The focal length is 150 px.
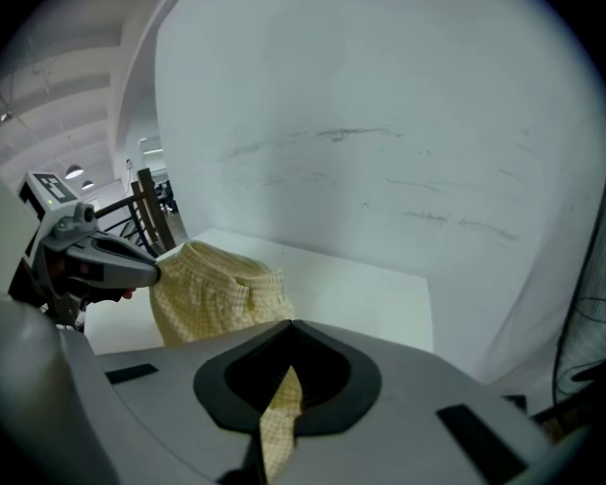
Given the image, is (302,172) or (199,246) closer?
(199,246)

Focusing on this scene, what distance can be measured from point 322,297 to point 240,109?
0.539m

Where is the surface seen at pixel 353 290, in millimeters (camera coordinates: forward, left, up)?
(301, -104, -98)

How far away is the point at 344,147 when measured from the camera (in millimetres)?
287

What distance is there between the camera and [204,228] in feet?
2.342

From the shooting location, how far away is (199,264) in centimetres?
13.9

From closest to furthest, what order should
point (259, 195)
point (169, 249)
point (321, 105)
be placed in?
point (321, 105) < point (259, 195) < point (169, 249)

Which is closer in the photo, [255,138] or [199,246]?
[199,246]

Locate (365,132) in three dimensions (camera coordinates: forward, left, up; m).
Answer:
(0.254, -0.125, 0.214)

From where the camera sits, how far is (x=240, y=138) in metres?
0.387

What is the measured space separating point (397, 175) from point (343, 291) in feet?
0.836

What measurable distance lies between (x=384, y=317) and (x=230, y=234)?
0.572 m

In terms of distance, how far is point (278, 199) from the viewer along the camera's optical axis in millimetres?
422

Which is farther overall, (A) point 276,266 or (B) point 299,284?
(A) point 276,266

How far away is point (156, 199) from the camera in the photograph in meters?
1.441

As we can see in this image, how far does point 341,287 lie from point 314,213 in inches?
7.54

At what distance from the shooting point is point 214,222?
641mm

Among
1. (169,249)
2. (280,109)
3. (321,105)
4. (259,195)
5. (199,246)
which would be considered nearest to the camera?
(199,246)

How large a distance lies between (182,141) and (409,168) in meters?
0.870

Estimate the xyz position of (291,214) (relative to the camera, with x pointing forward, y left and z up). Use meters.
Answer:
(0.422, 0.032, 0.079)

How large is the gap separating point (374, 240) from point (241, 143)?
0.458 m

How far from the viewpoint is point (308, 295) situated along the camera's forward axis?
0.299 m

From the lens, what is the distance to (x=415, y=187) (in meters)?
0.256
